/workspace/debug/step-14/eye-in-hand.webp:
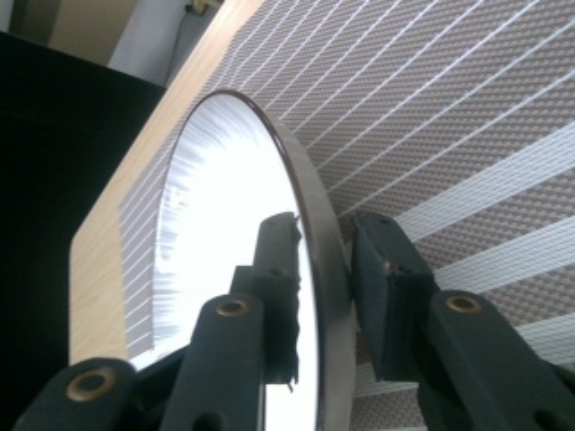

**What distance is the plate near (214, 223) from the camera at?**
0.223 meters.

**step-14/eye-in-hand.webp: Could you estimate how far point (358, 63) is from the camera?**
0.165 meters.

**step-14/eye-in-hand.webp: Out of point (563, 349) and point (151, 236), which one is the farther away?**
Point (151, 236).

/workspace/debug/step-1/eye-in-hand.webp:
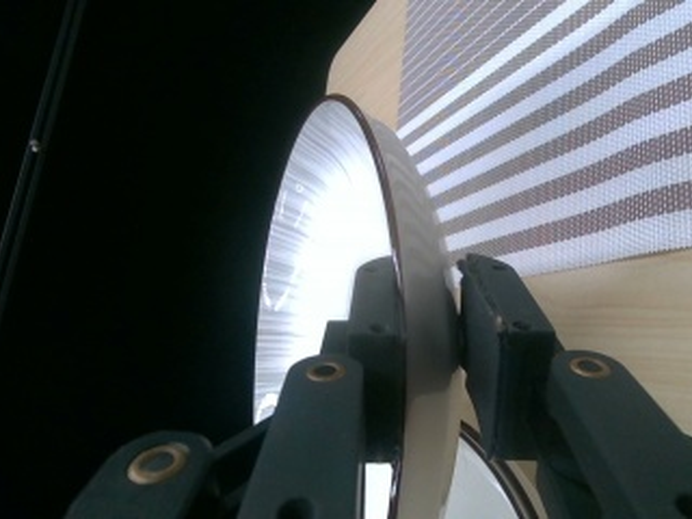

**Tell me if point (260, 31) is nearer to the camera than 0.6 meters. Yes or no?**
No.

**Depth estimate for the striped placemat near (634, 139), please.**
0.193 meters.

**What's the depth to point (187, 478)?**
0.056 meters.

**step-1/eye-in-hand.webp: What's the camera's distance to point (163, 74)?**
1.225 meters.

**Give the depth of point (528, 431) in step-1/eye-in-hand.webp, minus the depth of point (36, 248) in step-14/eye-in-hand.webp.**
-1.064 meters.

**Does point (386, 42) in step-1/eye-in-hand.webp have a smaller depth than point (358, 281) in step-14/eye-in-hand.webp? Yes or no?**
No.

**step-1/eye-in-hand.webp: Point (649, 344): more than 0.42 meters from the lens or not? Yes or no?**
No.

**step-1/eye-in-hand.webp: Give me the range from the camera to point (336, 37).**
1.418 meters.

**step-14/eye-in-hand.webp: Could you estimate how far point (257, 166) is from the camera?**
0.196 meters.

